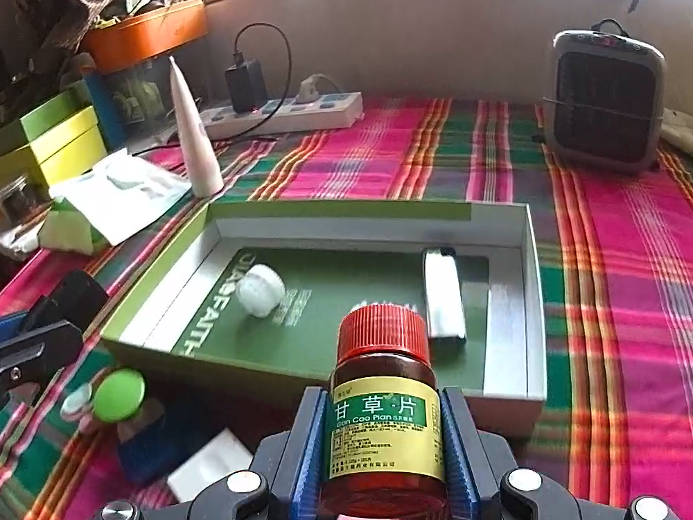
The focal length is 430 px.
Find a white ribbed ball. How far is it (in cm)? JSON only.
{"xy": [260, 290], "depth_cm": 24.8}
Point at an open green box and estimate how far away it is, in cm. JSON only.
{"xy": [509, 306], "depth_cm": 24.6}
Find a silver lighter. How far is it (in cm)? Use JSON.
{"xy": [443, 303], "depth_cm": 23.9}
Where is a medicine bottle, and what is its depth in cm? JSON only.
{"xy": [384, 424], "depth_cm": 9.7}
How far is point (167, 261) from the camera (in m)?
0.274
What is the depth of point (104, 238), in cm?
35.2
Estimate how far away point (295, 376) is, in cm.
18.3
